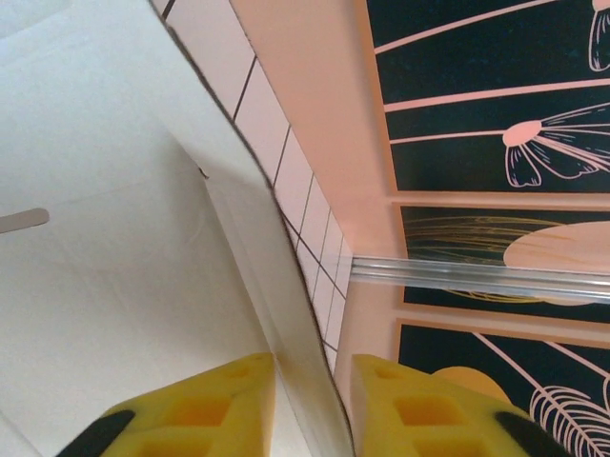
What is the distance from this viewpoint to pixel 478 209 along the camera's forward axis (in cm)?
53.4

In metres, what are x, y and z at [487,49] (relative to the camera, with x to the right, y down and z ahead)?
(0.152, -0.149, 0.308)

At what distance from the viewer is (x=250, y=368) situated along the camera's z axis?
0.262 ft

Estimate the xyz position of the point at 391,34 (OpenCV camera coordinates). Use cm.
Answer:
(7.3, -16.4, 31.2)

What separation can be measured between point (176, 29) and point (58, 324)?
21.7cm

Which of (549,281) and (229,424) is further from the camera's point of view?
(549,281)

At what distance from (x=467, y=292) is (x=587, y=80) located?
1.576ft

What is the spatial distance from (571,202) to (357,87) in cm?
32.5

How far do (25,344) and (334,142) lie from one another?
0.39 meters

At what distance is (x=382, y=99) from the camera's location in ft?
1.24

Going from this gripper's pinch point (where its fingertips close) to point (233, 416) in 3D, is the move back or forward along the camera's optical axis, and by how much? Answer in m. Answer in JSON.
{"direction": "back", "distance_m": 0.031}

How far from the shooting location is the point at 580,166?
0.41m

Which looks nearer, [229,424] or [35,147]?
[229,424]

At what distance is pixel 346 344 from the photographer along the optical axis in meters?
0.74

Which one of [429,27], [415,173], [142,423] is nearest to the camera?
[142,423]

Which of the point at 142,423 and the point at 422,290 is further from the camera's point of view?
the point at 422,290

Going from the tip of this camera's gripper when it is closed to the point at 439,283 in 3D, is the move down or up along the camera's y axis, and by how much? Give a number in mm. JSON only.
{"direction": "down", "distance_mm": 68}

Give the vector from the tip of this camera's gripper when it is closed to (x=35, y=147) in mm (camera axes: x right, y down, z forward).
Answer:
(-79, -59, 15)

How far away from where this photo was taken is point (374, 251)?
74.8 cm

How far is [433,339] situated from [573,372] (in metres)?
0.23

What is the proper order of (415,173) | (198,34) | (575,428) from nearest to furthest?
(198,34), (415,173), (575,428)

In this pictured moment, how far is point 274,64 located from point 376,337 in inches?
21.72

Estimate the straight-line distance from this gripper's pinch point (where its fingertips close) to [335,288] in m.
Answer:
0.58

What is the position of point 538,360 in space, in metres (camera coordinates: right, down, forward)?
(0.409, 0.225, 0.647)

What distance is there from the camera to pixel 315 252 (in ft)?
1.80

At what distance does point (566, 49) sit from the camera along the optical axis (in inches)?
11.61

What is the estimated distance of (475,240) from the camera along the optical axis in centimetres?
61.9
